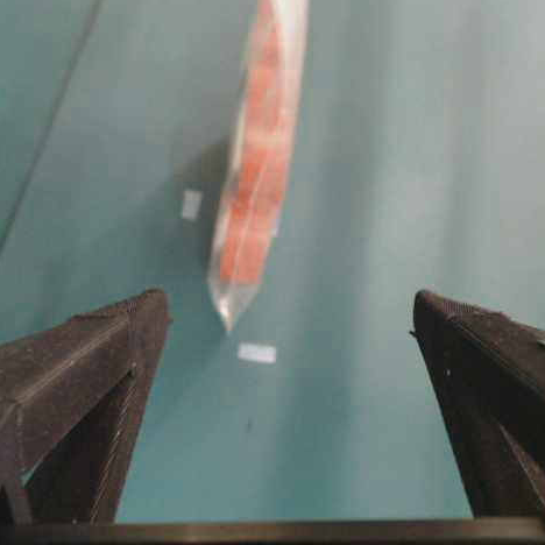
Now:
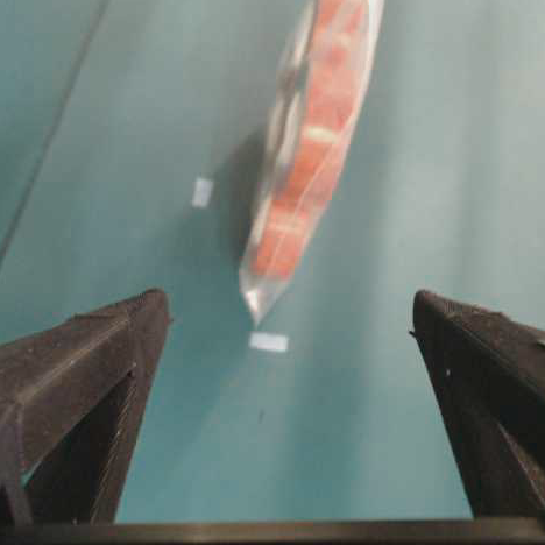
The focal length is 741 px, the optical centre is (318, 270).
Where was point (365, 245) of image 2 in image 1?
[352, 251]
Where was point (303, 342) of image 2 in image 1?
[287, 349]
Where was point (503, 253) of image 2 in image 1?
[489, 258]
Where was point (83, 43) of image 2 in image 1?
[73, 53]
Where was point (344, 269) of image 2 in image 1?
[332, 275]
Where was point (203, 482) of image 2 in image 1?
[192, 486]
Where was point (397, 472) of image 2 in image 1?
[384, 475]
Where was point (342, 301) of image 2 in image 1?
[330, 306]
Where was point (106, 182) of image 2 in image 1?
[97, 190]
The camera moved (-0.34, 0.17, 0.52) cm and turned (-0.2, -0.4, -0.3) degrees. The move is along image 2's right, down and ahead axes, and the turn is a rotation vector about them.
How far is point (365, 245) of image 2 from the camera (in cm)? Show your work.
Same point in image 1: (352, 251)
Lens distortion: small
With the camera's turn undone = (352, 251) rotated by (0.2, 0.4, 0.3) degrees = (357, 249)
Parallax in x = 357 - 365 = -8 px, too small to triangulate
Depth by eye ~ 36.8 cm
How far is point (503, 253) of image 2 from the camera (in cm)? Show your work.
Same point in image 1: (489, 258)
Lens distortion: small
With the camera's turn undone = (489, 258) rotated by (0.2, 0.4, 0.3) degrees = (495, 256)
Parallax in x = 495 - 503 = -8 px, too small to triangulate
Depth by eye ~ 38.2 cm
